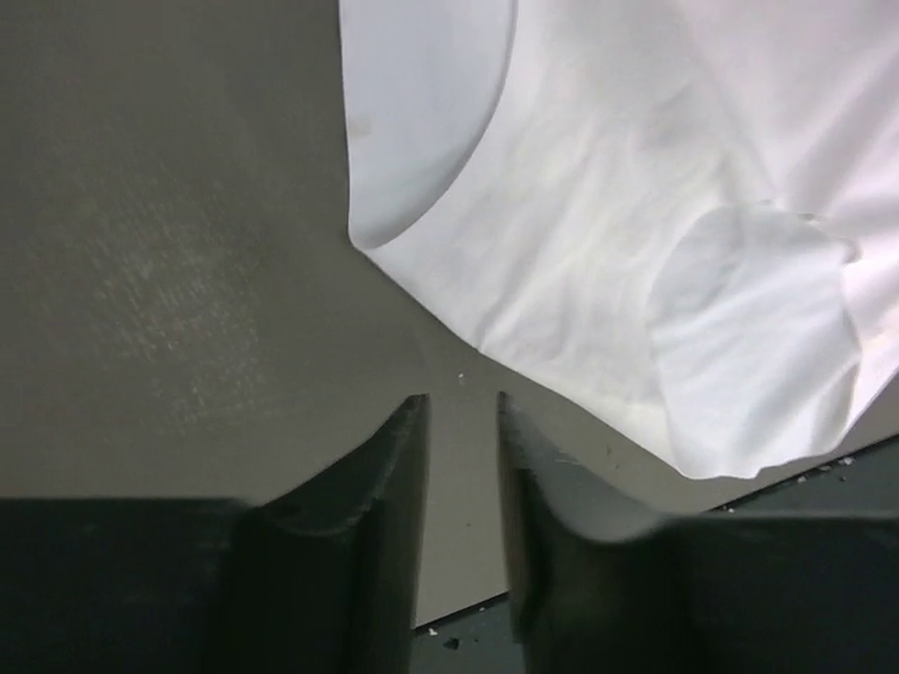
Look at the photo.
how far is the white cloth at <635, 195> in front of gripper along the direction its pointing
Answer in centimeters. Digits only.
7.0
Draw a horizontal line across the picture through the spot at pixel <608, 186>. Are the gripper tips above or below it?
Below.
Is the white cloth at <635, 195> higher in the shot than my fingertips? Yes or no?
Yes.
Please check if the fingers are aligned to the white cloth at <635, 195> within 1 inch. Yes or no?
No.
